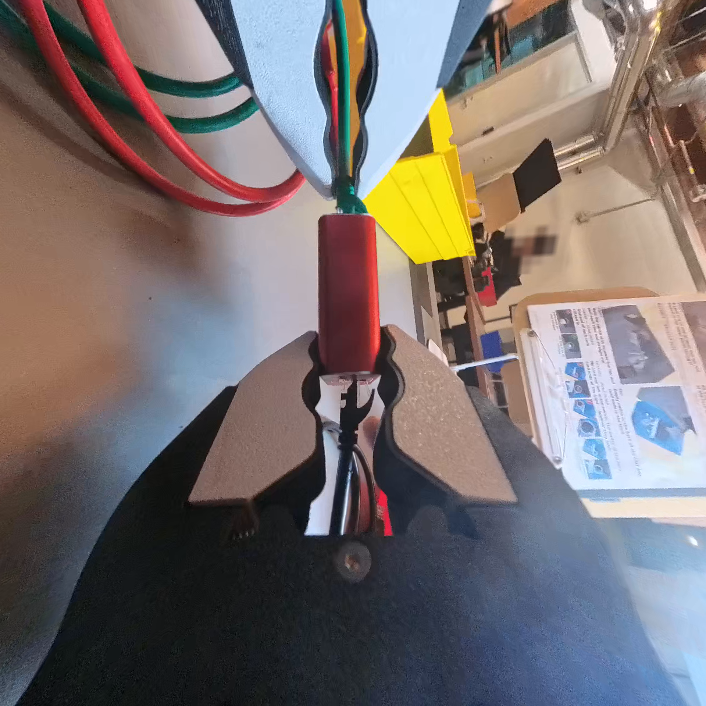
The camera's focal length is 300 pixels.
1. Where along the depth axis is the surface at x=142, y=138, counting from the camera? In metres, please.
0.129 m
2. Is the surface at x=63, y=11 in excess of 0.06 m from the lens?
yes
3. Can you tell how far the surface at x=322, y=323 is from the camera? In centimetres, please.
11.0 cm
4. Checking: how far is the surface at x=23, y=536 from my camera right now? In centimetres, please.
8.1 cm
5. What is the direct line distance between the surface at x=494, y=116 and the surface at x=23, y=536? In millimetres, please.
6139 mm
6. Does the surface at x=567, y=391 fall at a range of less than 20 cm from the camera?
no
